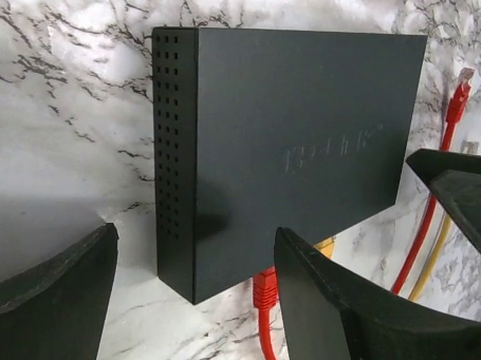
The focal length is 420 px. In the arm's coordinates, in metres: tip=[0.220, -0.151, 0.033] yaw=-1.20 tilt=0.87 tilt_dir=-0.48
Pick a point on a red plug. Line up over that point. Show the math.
Red plug: at (264, 289)
Going straight down, the gripper lands at: (194, 237)
Gap right in the image ≈ 0.049 m
Gap up in the image ≈ -0.048 m
Image right, in the arm's axes = (cos(yaw), sin(yaw)) = (cos(-1.20), sin(-1.20)) = (0.362, -0.932)
Image up, in the arm's axes = (-sin(yaw), cos(yaw)) = (0.932, 0.362)
Move = gap right × image right + gap up × image up = 0.049 × (0.362, -0.932) + (-0.048) × (0.932, 0.362) = (-0.027, -0.063) m
Target = tip + move = (0.220, -0.151) + (-0.027, -0.063) = (0.193, -0.214) m
Distance to move = √((-0.027)² + (-0.063)²) = 0.069 m
Lined up before moving (within 0.02 m)? 0.069 ≥ 0.02, so no
